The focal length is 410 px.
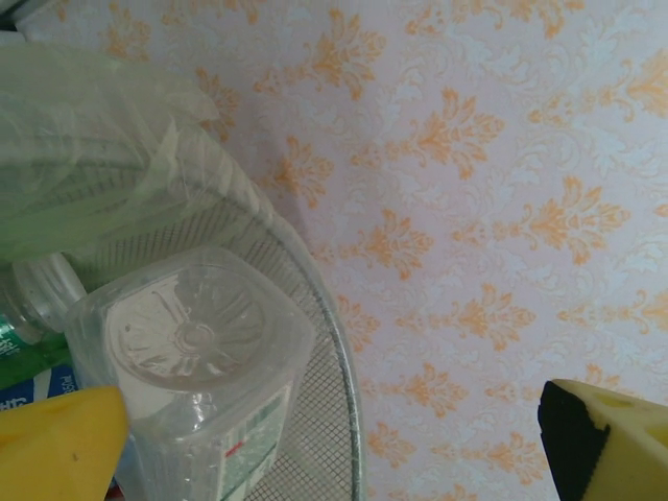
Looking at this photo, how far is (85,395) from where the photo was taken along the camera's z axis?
8.5cm

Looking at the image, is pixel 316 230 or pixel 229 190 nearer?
pixel 229 190

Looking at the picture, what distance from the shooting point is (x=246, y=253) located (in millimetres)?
194

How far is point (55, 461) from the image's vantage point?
7.2 centimetres

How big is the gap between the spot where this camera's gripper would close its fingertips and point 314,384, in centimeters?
15.2

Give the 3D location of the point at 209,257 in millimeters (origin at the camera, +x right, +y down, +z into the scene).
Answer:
(-51, 2, 175)

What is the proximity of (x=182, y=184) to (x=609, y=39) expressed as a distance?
9.39 inches

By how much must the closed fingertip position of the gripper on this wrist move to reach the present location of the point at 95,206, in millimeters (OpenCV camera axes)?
(-80, -50, 44)

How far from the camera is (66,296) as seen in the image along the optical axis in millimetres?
193

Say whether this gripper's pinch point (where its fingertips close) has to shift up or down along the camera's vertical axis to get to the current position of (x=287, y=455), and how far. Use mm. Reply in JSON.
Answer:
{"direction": "down", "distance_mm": 86}

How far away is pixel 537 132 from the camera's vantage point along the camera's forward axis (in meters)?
0.254

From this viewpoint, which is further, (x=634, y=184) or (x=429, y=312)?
(x=429, y=312)

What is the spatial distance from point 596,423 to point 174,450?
0.372 ft

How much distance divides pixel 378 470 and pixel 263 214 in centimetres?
37.0

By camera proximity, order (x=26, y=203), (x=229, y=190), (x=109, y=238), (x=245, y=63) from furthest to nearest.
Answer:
(x=245, y=63) → (x=109, y=238) → (x=229, y=190) → (x=26, y=203)

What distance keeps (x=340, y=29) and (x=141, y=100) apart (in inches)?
7.59

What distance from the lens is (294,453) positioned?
0.791 ft

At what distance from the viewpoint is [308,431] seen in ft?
0.789

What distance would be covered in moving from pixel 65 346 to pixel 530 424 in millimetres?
344

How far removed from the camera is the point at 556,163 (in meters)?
0.257

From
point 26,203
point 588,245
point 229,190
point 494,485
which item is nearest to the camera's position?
point 26,203

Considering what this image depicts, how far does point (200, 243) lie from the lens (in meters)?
0.183

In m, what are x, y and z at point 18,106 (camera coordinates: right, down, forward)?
(-0.072, -0.033, 0.094)

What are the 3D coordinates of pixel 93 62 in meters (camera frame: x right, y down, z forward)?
(-0.071, -0.057, 0.123)

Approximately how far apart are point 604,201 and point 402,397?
0.772 ft

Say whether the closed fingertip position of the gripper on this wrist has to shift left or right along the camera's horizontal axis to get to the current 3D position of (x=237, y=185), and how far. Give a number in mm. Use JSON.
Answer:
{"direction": "left", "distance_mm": 37}

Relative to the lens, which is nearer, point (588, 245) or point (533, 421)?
point (588, 245)
